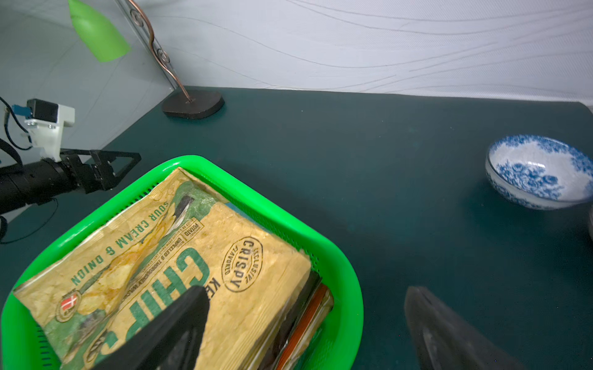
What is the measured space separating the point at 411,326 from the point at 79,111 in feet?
2.793

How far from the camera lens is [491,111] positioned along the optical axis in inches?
17.38

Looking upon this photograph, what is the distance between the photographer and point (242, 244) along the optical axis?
0.206 m

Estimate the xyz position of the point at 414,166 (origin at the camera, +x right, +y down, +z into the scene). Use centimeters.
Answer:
(20.5, -2.4, 38.4)

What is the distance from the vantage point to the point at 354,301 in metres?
0.183

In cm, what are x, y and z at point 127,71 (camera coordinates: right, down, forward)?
(-55.5, -32.0, 65.3)

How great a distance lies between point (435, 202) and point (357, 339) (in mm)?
250

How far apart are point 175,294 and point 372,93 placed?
1.846ft

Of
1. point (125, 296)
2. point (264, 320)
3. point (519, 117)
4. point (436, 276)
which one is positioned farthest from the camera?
point (519, 117)

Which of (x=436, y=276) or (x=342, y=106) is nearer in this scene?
(x=436, y=276)

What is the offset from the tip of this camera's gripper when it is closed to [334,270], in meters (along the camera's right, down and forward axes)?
(0.030, 0.034, 0.113)

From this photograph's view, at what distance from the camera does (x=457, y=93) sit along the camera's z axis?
49.1cm

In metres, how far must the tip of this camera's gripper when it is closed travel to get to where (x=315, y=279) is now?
0.141

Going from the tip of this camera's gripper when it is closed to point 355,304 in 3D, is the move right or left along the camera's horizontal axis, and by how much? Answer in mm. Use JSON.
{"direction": "right", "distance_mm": 45}

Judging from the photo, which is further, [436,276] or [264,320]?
[436,276]

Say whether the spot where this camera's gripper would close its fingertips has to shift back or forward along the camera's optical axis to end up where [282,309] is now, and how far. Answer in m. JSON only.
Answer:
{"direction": "forward", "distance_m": 0.083}

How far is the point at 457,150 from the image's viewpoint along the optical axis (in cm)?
39.1

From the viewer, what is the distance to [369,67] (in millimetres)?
532

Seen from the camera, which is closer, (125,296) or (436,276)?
(125,296)

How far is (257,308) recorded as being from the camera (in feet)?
0.569

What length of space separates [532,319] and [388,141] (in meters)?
0.310

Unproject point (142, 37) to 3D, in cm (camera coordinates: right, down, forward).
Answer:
(-52.1, -43.2, 67.1)

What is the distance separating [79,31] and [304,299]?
72.4 centimetres

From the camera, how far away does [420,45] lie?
0.459 meters

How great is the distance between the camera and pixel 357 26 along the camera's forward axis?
0.482 m

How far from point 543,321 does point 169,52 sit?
3.415ft

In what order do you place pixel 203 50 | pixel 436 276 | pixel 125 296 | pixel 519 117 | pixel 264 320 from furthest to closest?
pixel 203 50
pixel 519 117
pixel 436 276
pixel 125 296
pixel 264 320
